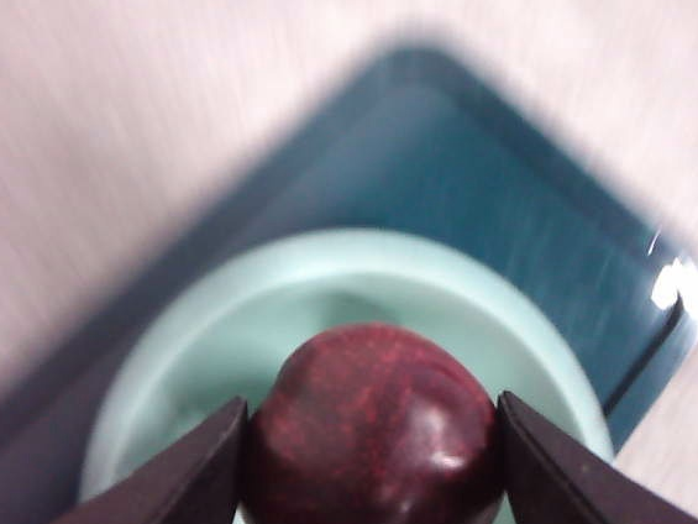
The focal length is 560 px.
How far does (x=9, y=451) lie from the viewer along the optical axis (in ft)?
0.589

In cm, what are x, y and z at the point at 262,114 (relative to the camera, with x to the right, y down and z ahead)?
(-3.4, -5.8, 22.3)

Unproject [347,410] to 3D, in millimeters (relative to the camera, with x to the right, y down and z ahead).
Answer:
(0, 27, 101)

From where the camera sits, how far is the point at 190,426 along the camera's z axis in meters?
0.186

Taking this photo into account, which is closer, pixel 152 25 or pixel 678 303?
pixel 678 303

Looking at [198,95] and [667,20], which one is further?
[667,20]

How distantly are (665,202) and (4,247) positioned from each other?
24.9 cm

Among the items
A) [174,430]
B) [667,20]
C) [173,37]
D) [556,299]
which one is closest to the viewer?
[174,430]

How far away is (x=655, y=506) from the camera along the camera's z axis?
0.075 m

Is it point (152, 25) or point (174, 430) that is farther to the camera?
point (152, 25)

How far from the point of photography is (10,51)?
22.3 cm

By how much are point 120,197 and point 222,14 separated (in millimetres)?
87

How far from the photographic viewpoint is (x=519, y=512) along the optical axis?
10.3 centimetres

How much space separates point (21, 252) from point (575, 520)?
195mm

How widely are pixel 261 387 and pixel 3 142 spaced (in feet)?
0.429

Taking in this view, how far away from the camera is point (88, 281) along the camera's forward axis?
0.200m

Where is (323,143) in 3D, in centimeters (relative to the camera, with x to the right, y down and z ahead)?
(-1.0, -4.6, 21.9)

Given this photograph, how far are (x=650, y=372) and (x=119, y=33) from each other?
9.44 inches

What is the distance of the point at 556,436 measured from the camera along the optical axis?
0.318ft

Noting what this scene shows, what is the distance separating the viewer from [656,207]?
0.223 meters

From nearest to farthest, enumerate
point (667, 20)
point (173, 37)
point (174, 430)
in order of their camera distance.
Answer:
point (174, 430)
point (173, 37)
point (667, 20)

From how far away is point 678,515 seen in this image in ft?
0.239

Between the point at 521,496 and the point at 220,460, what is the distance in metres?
0.055
